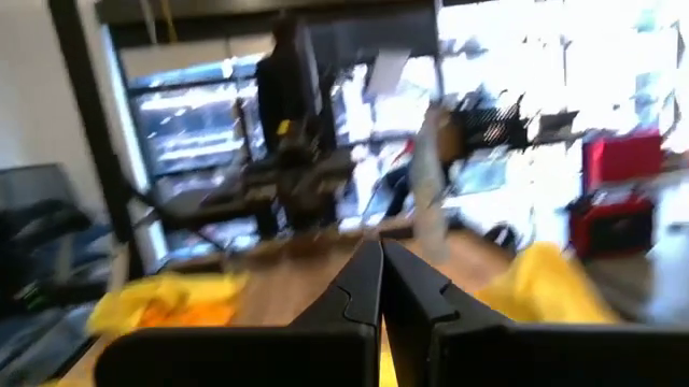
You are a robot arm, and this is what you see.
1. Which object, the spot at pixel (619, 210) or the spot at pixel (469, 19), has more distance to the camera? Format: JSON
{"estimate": "spot at pixel (469, 19)"}
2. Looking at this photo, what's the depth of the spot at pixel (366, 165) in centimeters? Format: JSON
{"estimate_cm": 409}
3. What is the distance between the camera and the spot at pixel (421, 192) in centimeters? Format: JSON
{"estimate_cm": 65}
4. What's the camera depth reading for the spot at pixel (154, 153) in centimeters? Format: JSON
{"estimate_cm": 354}
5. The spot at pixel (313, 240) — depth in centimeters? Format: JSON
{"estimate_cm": 81}
